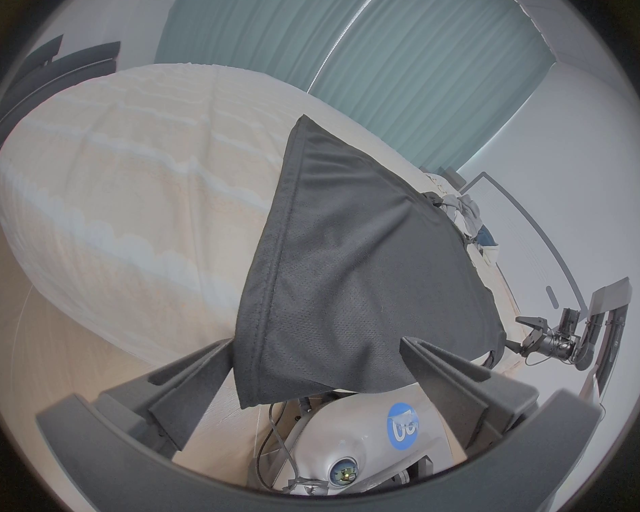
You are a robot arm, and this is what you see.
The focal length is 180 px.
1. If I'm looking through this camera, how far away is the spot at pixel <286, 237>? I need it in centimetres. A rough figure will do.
12 cm
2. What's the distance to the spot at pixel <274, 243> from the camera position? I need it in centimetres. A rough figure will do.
11 cm
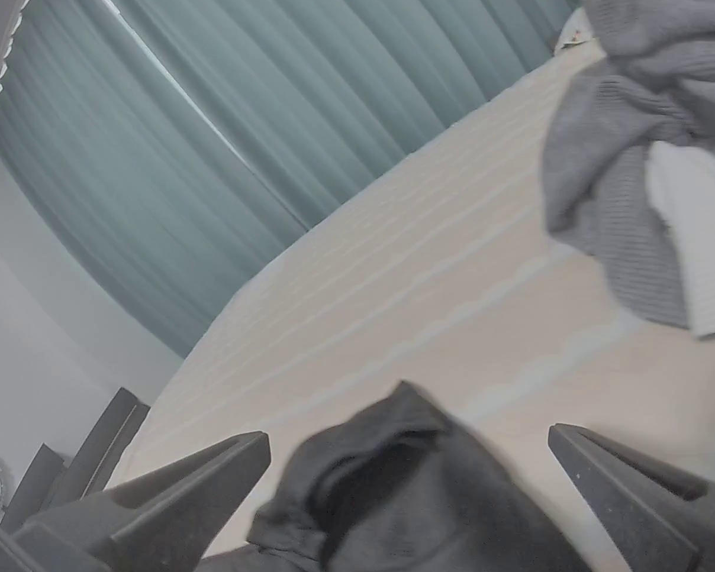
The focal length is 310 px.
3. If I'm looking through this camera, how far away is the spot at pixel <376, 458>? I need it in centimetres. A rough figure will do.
15 cm
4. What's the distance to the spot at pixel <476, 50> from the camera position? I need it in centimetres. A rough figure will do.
96 cm
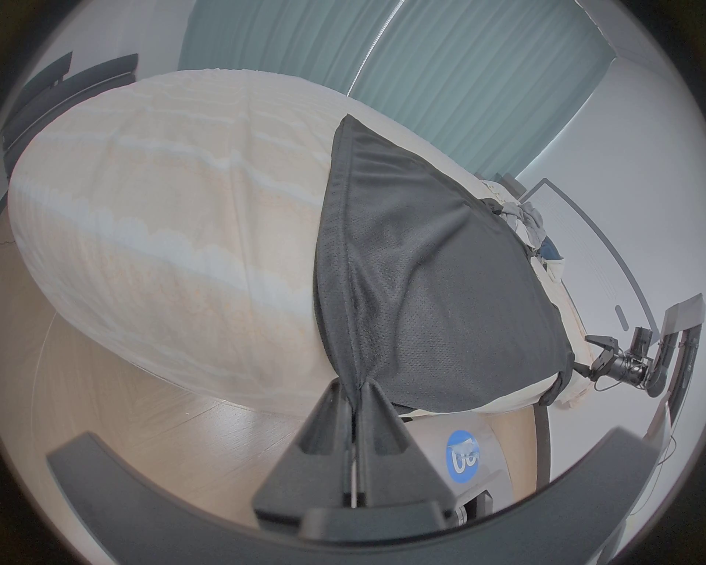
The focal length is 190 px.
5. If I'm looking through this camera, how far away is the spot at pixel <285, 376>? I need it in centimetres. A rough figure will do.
10 cm
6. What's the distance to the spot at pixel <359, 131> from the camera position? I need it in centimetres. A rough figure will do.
25 cm
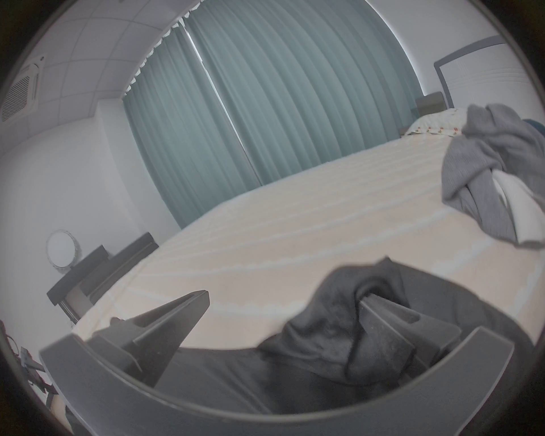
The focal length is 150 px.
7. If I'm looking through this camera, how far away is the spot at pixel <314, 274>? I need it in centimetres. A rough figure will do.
16 cm
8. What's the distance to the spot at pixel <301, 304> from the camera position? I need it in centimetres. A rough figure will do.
13 cm
